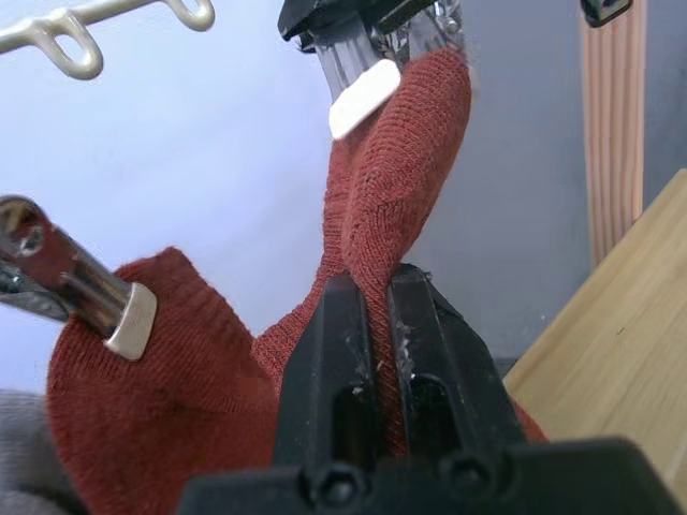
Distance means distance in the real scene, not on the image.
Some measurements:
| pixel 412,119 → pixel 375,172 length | 18 mm |
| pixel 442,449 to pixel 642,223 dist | 395 mm |
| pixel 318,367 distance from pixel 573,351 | 262 mm |
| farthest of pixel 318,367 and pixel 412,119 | Pixel 412,119 |
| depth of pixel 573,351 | 275 mm |
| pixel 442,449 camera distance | 62 mm |
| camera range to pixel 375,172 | 90 mm |
